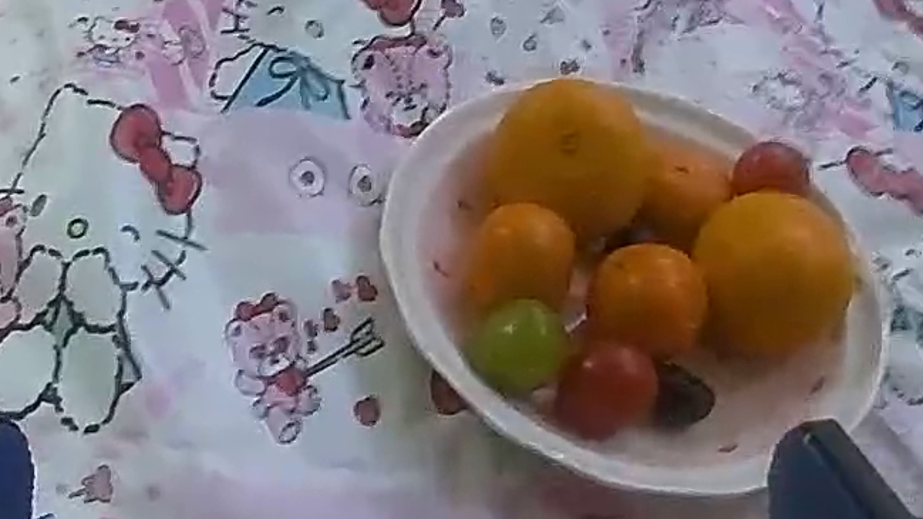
Please state how far the green fruit seen at (515, 349) has to travel left/right, up/down and forward/back, in directions relative to the camera, to get to the white plate seen at (435, 201). In centimetres, please. Round it.
Answer:
left: 2 / up: 4 / forward: 6
Is the green fruit seen at (515, 349) wider than 1.4 centimetres across? (yes/no)
Answer:
Yes.
